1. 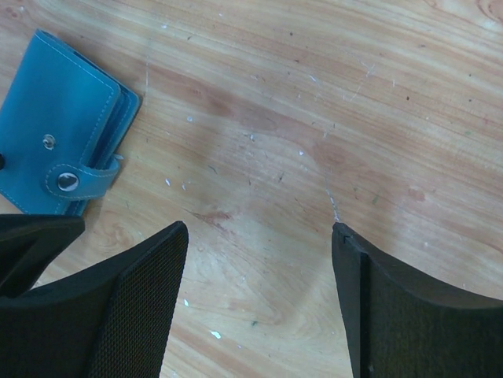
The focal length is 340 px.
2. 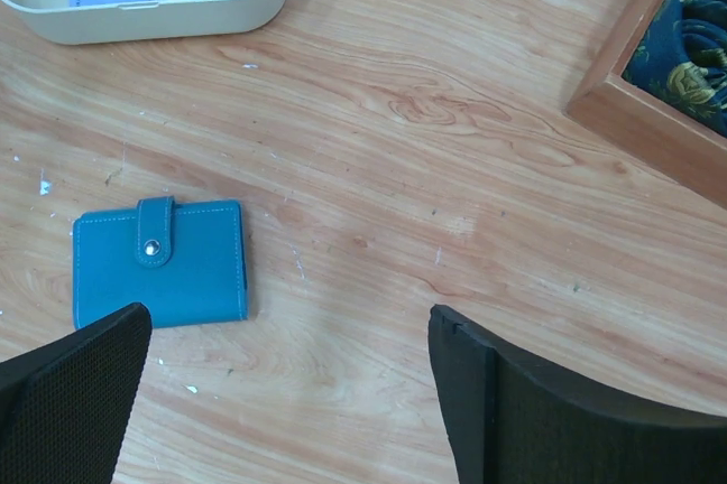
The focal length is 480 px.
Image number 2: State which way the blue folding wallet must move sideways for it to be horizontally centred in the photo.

Right

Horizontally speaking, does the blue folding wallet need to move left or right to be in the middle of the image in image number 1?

Right

